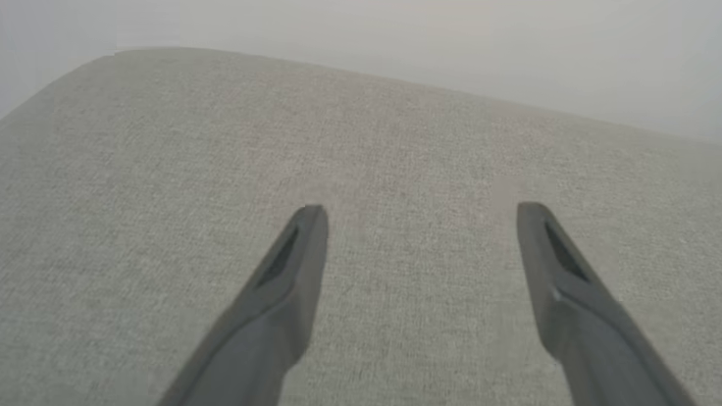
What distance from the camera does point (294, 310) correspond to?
0.087 meters

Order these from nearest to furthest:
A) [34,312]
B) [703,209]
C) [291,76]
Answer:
1. [34,312]
2. [703,209]
3. [291,76]

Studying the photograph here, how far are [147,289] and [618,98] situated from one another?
1.983 feet

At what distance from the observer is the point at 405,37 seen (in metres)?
0.600

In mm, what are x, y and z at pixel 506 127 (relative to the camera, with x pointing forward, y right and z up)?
(359, 111, 57)

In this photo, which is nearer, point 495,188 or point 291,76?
point 495,188

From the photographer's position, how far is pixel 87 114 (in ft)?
1.130

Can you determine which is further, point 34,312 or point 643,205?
point 643,205

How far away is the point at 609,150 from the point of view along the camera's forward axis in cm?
34.4

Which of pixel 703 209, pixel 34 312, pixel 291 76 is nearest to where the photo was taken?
pixel 34 312

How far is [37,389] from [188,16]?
53.9 centimetres

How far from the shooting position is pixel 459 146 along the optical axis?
0.332m

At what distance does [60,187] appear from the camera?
28.7 cm

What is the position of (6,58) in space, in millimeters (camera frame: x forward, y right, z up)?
(729, -511, 210)

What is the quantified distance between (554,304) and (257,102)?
32.1 cm

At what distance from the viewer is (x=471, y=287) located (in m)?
0.244

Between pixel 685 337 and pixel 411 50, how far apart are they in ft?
1.562

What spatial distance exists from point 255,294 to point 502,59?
1.918 ft

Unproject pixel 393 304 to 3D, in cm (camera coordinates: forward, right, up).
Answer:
(23.5, 1.6, -4.7)

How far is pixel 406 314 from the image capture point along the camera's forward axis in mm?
232

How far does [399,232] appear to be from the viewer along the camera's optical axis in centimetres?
26.7

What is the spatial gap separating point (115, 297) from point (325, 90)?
215mm
